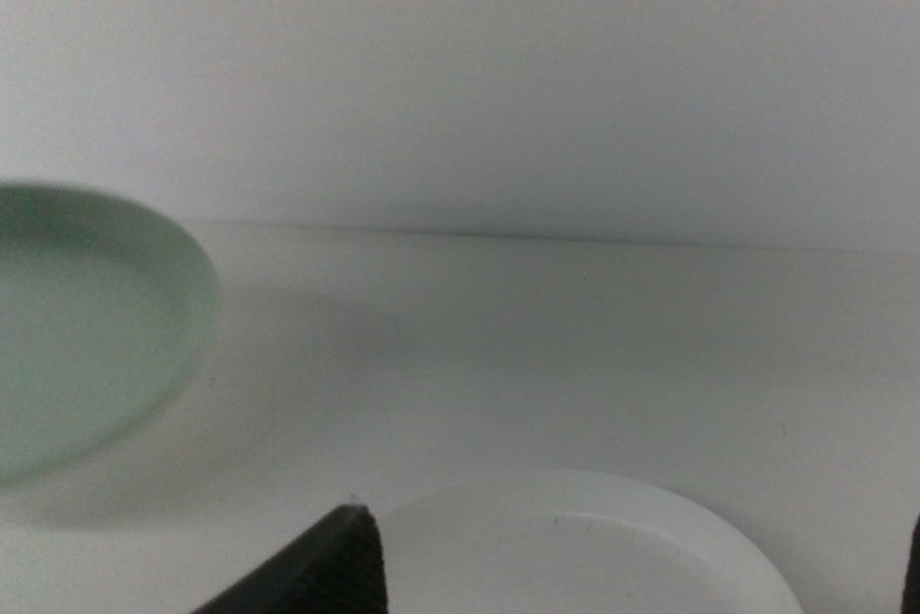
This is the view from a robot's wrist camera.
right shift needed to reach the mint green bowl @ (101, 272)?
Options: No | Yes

No

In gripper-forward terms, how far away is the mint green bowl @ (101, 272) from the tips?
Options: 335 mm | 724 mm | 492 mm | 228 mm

335 mm

